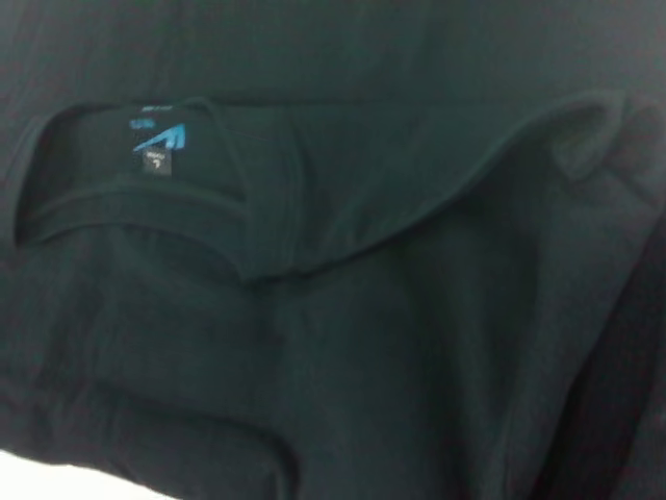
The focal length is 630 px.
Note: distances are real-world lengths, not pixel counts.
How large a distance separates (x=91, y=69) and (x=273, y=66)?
0.13 metres

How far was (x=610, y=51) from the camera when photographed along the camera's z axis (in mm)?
276

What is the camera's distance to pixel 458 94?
30.2 cm

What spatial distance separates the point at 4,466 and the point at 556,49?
332 mm

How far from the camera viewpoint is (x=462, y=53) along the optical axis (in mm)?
303

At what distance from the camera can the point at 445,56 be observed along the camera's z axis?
0.31m

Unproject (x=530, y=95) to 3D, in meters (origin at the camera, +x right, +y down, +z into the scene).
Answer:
(0.087, -0.071, 0.288)

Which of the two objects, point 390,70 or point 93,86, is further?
point 93,86

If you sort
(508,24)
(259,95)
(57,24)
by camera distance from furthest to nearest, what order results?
1. (57,24)
2. (259,95)
3. (508,24)

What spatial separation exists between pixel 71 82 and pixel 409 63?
0.720 feet

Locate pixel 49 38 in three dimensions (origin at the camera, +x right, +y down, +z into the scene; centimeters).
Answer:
(-19.2, -14.1, 42.1)

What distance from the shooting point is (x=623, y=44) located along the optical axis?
27.4cm

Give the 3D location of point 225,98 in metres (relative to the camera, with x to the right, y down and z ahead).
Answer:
(-0.063, -0.085, 0.353)

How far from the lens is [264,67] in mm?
347

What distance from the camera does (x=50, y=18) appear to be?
426 millimetres

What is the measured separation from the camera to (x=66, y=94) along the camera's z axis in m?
0.40

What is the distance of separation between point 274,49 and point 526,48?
0.441 feet

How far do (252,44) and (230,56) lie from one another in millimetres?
15

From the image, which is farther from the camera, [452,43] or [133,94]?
[133,94]

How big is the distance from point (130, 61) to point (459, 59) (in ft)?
0.66

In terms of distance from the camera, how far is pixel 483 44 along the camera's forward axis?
30.0 cm

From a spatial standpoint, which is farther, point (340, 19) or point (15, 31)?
point (15, 31)

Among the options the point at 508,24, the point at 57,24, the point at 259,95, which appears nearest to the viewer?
the point at 508,24
